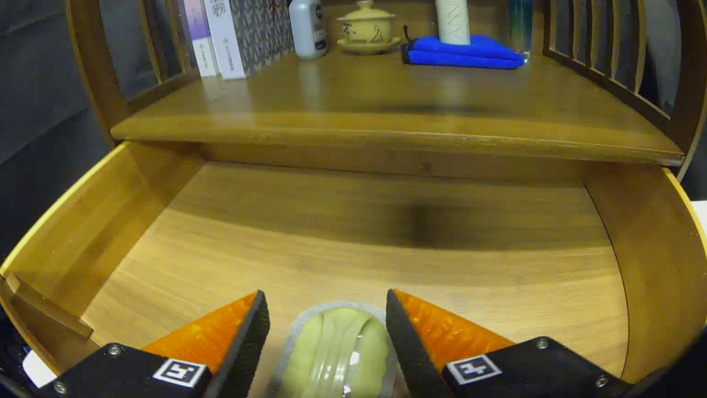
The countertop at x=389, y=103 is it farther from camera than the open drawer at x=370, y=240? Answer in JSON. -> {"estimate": false}
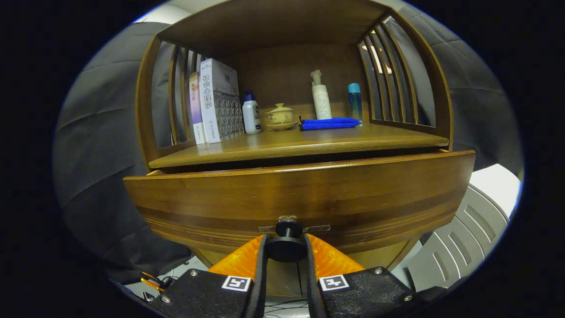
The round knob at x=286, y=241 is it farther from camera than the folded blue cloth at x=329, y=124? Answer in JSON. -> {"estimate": false}
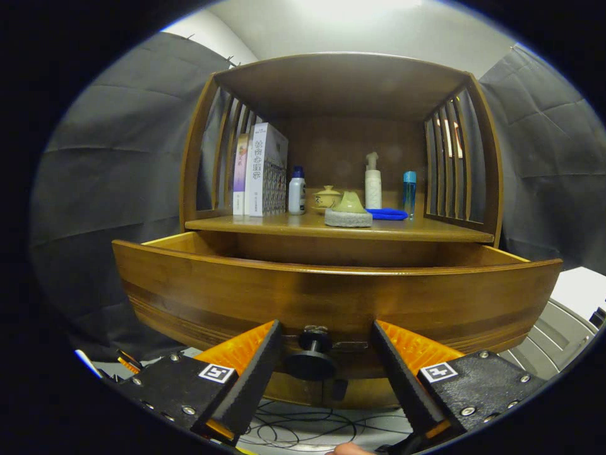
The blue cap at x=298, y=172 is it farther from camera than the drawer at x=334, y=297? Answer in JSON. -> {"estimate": true}
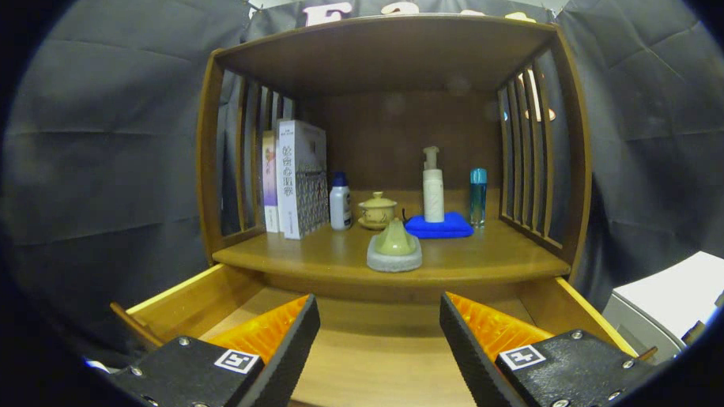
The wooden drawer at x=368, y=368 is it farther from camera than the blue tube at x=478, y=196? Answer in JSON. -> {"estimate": false}
